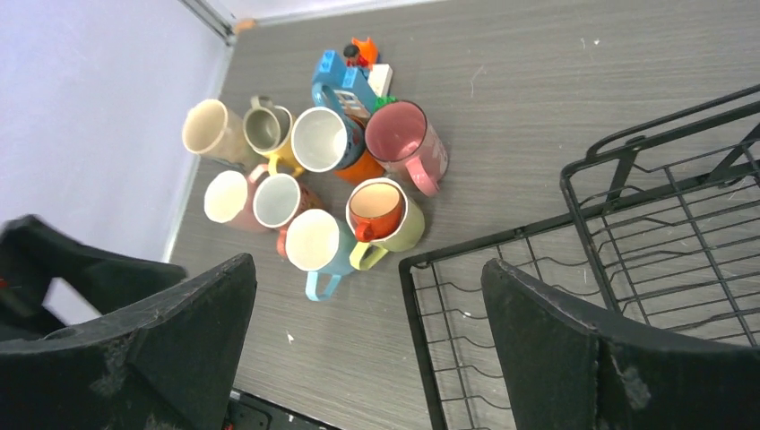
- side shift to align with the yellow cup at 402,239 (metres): right by 0.039
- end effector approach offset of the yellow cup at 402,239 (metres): 0.219
